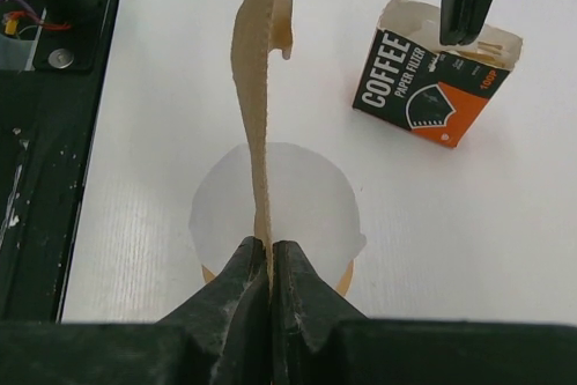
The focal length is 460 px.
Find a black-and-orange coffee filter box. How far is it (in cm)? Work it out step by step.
Position in the image: (421, 84)
Edge pixels: (370, 51), (493, 94)
Size in pixels = sqrt((493 - 370)^2 + (94 - 51)^2) = 130 px
Actual size: about 12.9 cm
Depth = focal length * actual size / size in pixels = 460 * 12.9 / 130 = 45.6 cm
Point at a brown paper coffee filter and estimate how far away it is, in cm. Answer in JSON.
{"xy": [261, 30], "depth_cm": 10.7}
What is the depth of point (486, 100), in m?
0.460
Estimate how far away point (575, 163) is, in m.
0.543
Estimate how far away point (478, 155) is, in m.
0.538
